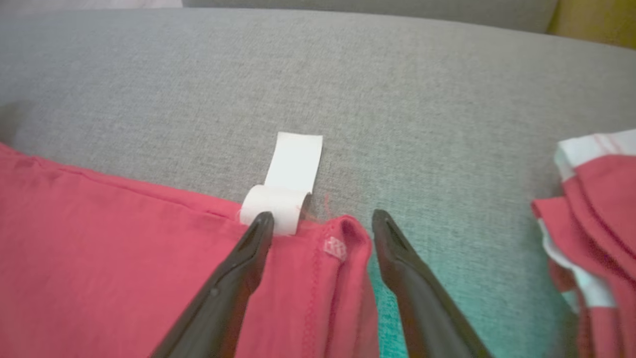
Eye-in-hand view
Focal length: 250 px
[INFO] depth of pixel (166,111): 15 centimeters
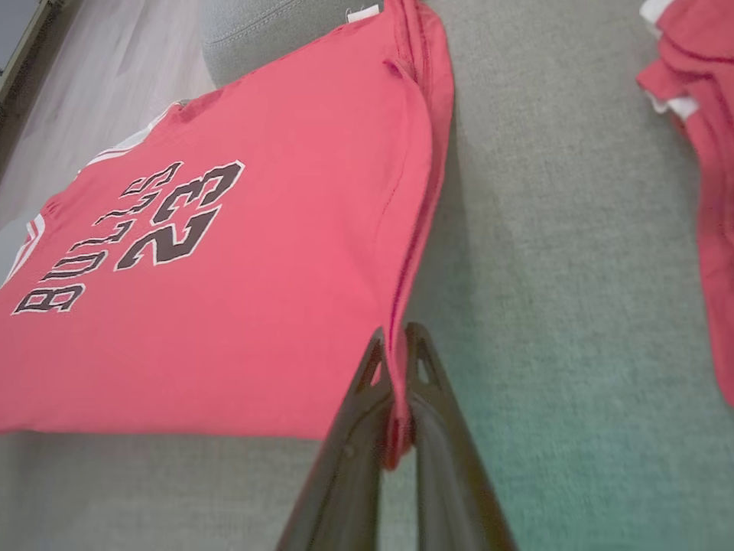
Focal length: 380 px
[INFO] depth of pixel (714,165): 11 centimeters
